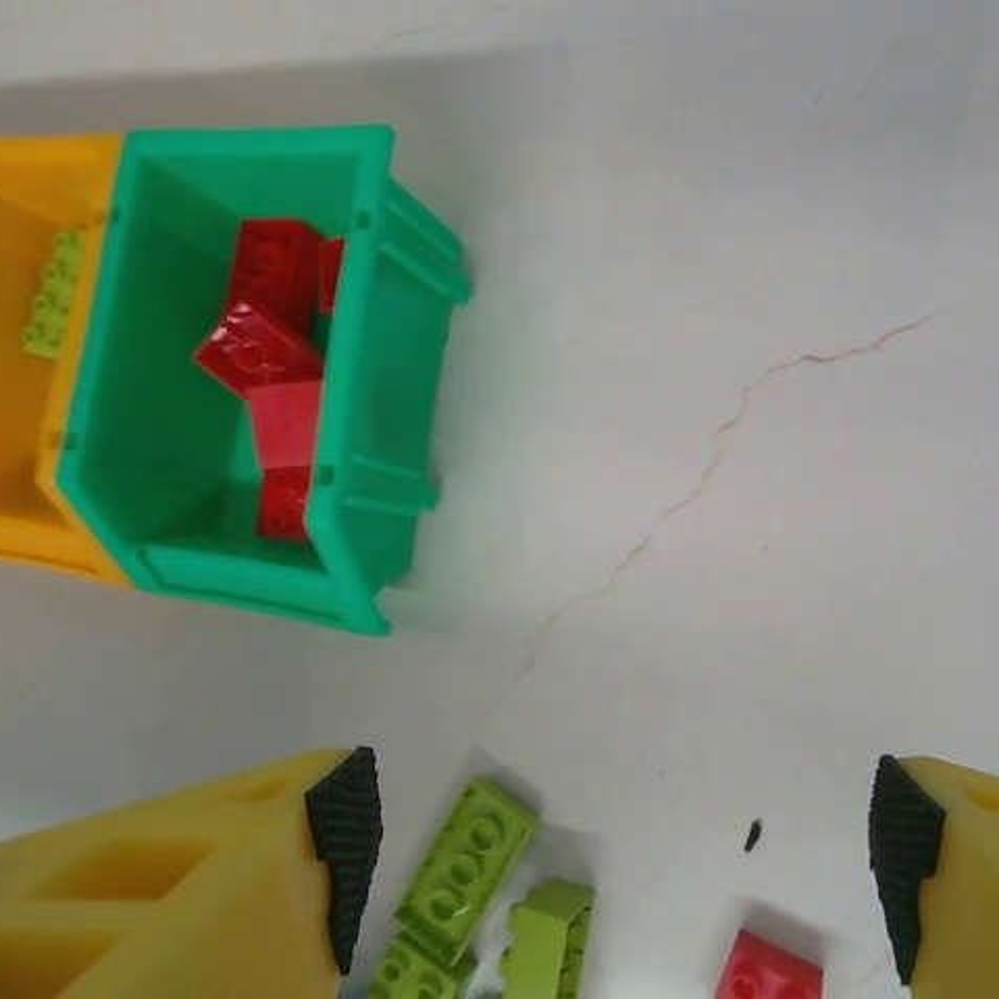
### Is the green bin at 157,469 inside 620 mm of the manipulator's finger tips? (Y/N)
Y

